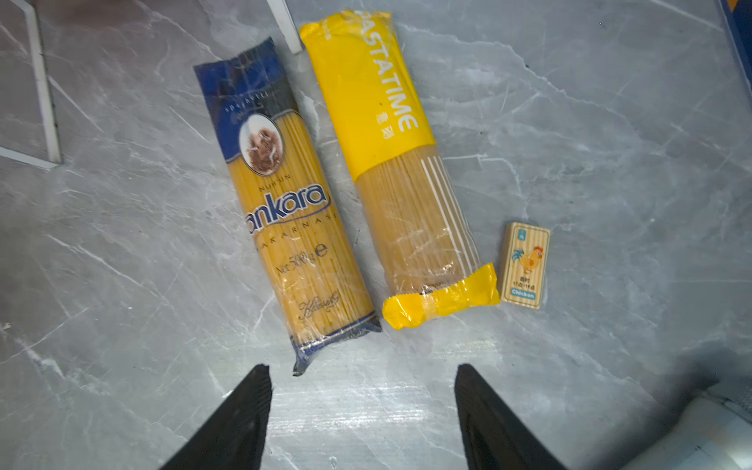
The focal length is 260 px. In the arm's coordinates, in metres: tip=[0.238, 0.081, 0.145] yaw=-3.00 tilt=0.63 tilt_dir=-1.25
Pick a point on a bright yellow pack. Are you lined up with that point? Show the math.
Bright yellow pack: at (391, 163)
Spot straight below the gripper: (383, 319)
Offset right in the picture ≈ 0.008 m
Offset up in the picture ≈ 0.115 m
Picture right, in the arm's axes = (cos(yaw), sin(yaw)) = (cos(-3.00), sin(-3.00)) = (-0.990, -0.141)
Picture up, in the arm's axes = (-sin(yaw), cos(yaw)) = (0.141, -0.990)
Move = offset right · picture right + offset up · picture up = 0.008 · (-0.990, -0.141) + 0.115 · (0.141, -0.990) = (0.008, -0.115) m
Target = tip + move = (0.238, 0.081) + (0.008, -0.115) = (0.246, -0.034) m
Length of the move = √(0.008² + (-0.115)²) = 0.115 m
Lined up (within 0.02 m)? 0.115 ≥ 0.02, so no
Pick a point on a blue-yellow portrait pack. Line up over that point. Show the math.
Blue-yellow portrait pack: at (293, 212)
Spot straight below the gripper: (383, 319)
Offset right in the picture ≈ -0.073 m
Offset up in the picture ≈ 0.080 m
Picture right, in the arm's axes = (cos(yaw), sin(yaw)) = (cos(-3.00), sin(-3.00)) = (-0.990, -0.141)
Picture up, in the arm's axes = (-sin(yaw), cos(yaw)) = (0.141, -0.990)
Move = offset right · picture right + offset up · picture up = -0.073 · (-0.990, -0.141) + 0.080 · (0.141, -0.990) = (0.084, -0.069) m
Target = tip + move = (0.238, 0.081) + (0.084, -0.069) = (0.322, 0.012) m
Length of the move = √(0.084² + (-0.069)²) = 0.109 m
Lined up to begin with (within 0.02 m)? 0.109 ≥ 0.02, so no
